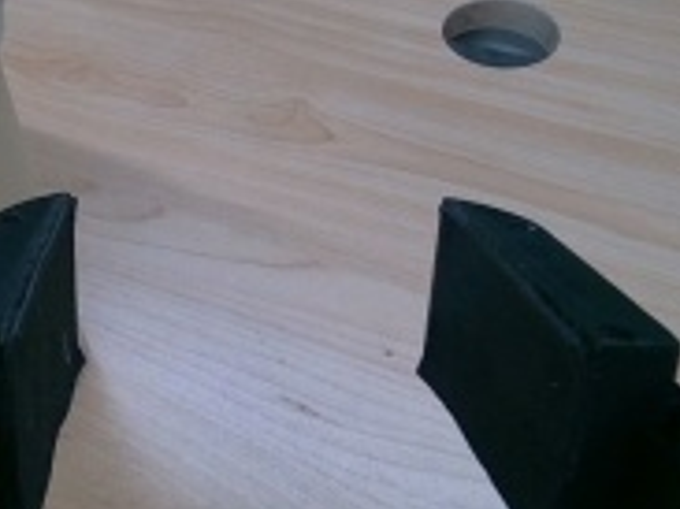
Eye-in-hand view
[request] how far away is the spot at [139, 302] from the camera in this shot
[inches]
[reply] That's 11.3 inches.
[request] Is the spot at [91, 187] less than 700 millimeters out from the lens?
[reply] Yes.
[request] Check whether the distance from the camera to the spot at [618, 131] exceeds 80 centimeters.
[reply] No.
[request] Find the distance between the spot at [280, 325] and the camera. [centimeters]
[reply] Depth: 28.3 centimeters.
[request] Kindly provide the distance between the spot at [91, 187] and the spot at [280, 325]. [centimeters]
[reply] I'd say 10.1 centimeters.
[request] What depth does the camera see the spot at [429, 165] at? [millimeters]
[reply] I'd say 329 millimeters.
